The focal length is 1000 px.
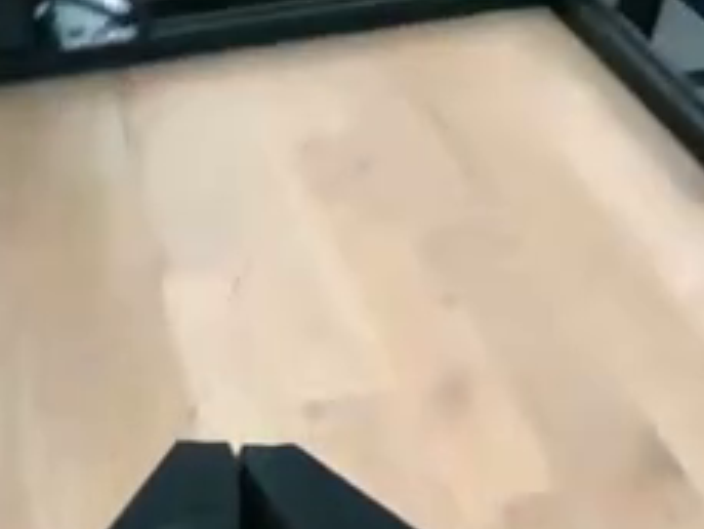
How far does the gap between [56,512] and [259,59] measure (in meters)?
0.38

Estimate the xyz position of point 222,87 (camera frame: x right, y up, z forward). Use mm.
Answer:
(-86, 116, 652)

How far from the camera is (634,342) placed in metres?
0.49

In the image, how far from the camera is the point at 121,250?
0.52m

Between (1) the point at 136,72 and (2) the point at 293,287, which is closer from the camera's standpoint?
(2) the point at 293,287

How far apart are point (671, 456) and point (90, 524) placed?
0.789ft

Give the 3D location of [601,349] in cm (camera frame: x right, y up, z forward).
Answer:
(10.9, -3.9, 48.7)

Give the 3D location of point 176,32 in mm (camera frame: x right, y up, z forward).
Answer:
(-120, 158, 672)

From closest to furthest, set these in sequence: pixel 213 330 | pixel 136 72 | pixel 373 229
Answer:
1. pixel 213 330
2. pixel 373 229
3. pixel 136 72

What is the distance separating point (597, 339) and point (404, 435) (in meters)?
0.11

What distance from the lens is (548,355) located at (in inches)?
18.95

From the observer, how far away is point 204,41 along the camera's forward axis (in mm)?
679

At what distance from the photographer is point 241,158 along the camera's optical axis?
59.2cm

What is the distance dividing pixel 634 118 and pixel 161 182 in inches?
11.10

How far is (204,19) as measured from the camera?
685mm

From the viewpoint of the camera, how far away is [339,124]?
0.62 meters

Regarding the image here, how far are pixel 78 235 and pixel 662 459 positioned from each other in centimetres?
30.3

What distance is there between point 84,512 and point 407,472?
135 millimetres

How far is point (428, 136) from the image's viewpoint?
2.015ft

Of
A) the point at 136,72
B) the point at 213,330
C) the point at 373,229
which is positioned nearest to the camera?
the point at 213,330

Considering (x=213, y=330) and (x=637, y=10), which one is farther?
(x=637, y=10)

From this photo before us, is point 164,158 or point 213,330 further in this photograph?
point 164,158

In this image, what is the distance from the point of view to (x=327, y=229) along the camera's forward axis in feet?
1.79
